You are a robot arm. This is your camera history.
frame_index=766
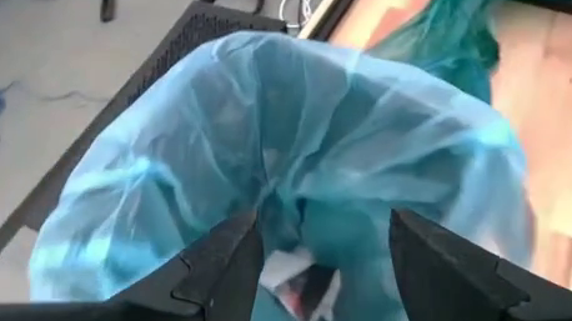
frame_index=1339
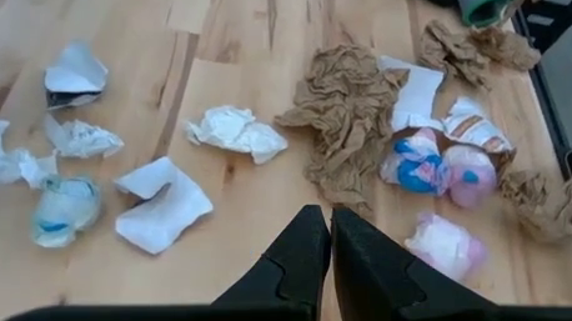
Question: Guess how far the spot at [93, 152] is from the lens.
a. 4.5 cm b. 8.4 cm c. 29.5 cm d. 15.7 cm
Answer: c

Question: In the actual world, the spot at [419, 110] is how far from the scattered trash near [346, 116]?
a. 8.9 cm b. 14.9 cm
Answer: a

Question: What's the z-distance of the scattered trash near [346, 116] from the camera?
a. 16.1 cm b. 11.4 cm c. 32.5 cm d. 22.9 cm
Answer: c

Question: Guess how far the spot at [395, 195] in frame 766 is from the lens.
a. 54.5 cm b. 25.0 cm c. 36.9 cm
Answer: b

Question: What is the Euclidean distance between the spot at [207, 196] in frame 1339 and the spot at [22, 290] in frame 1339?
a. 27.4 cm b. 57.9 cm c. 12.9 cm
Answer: c

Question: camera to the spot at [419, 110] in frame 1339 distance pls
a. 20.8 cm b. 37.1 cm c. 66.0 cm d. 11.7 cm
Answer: b

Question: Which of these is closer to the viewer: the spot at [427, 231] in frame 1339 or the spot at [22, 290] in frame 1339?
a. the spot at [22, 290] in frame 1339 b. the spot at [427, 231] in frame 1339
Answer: a

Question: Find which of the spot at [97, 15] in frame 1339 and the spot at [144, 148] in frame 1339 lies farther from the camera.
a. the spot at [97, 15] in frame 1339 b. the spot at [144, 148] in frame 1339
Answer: a

